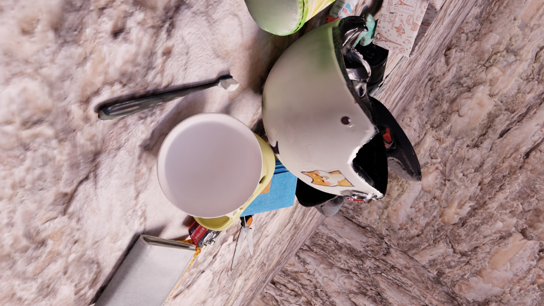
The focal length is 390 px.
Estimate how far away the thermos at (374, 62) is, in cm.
89.5
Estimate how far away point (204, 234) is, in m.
0.663
